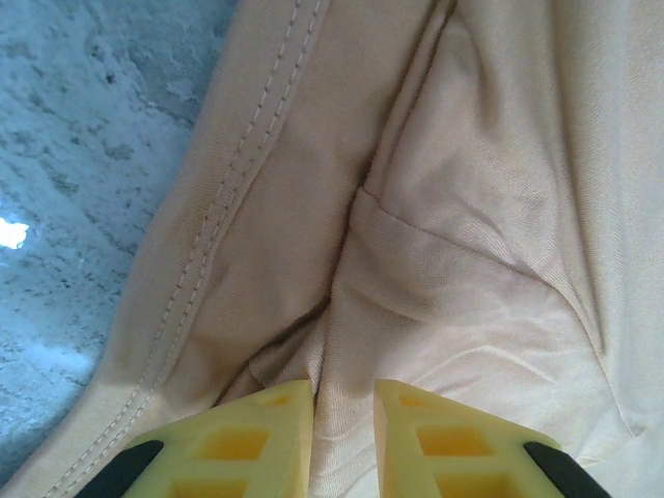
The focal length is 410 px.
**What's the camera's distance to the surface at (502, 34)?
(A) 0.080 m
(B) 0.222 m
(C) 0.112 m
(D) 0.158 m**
(A) 0.080 m

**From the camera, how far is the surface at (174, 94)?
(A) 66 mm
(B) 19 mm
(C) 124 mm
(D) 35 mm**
(A) 66 mm

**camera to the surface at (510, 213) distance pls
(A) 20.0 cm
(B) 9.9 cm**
(B) 9.9 cm

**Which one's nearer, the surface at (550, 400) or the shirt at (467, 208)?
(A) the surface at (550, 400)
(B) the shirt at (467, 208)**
(B) the shirt at (467, 208)

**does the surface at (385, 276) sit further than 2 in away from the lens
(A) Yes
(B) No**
(A) Yes

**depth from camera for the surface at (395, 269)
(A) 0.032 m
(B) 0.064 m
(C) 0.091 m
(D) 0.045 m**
(C) 0.091 m

